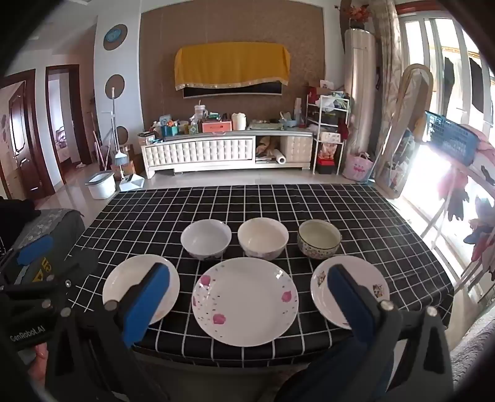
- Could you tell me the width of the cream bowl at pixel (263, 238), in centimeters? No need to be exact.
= 11
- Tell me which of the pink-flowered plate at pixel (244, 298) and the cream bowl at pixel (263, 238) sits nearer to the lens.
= pink-flowered plate
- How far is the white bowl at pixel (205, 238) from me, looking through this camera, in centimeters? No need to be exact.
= 44
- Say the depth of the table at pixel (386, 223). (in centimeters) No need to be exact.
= 51
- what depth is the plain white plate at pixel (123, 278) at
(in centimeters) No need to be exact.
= 33
